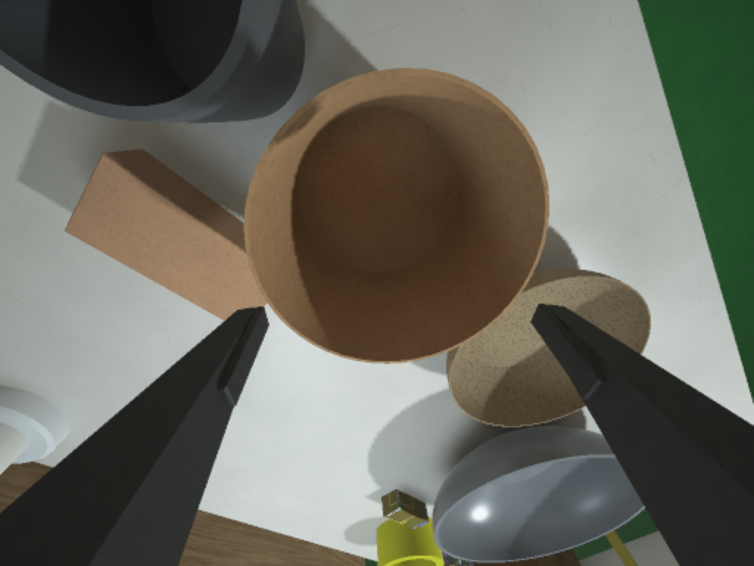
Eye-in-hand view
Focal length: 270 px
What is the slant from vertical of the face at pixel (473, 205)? 1 degree
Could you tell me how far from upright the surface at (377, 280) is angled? 2 degrees
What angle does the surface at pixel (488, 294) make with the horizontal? 89 degrees
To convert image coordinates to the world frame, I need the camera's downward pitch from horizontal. 61 degrees
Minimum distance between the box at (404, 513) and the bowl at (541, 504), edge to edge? 38 millimetres
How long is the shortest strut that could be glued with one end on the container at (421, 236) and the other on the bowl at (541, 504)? 210 millimetres
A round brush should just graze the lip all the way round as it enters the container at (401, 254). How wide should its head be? 113 millimetres
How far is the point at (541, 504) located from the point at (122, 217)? 581 millimetres
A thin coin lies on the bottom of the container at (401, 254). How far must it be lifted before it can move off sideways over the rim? 94 millimetres
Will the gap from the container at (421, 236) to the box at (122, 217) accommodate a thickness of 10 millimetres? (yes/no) Yes
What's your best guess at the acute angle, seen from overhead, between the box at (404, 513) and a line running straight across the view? 48 degrees
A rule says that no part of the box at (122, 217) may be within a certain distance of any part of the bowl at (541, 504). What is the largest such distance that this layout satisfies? 265 millimetres
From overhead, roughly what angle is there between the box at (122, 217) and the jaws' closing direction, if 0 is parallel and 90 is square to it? 43 degrees
